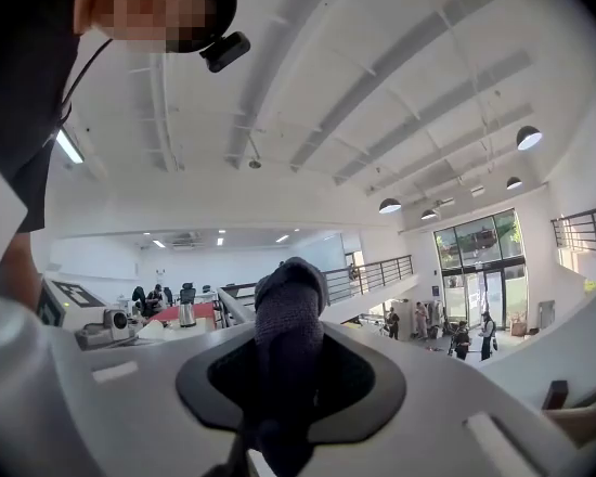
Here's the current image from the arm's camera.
**Can you measure the spot at pixel x=346, y=200 to the spot at pixel x=429, y=273?
a: 7 ft
b: 15 ft**
b

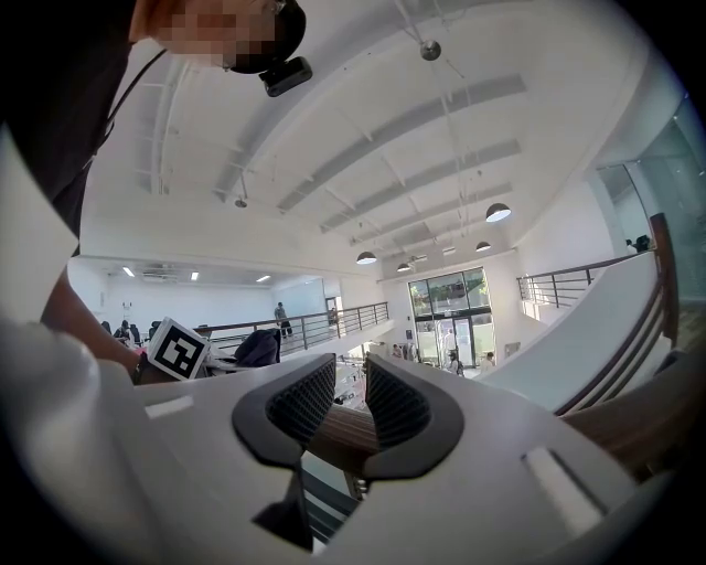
**Can you measure the spot at pixel x=310, y=176 to the spot at pixel x=417, y=189?
a: 4 ft
b: 7 ft
c: 13 ft
d: 3 ft**
b

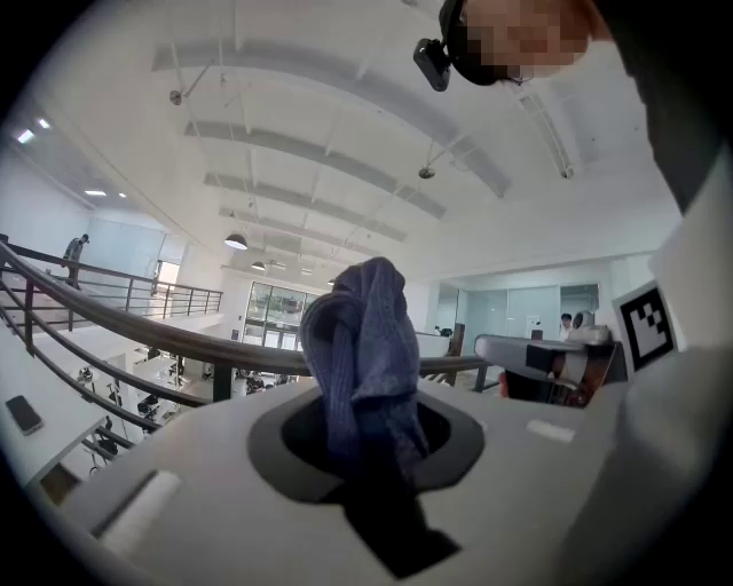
**Can you measure the spot at pixel x=254, y=340 to the spot at pixel x=225, y=169?
a: 11 ft
b: 21 ft
c: 37 ft
d: 6 ft**
b

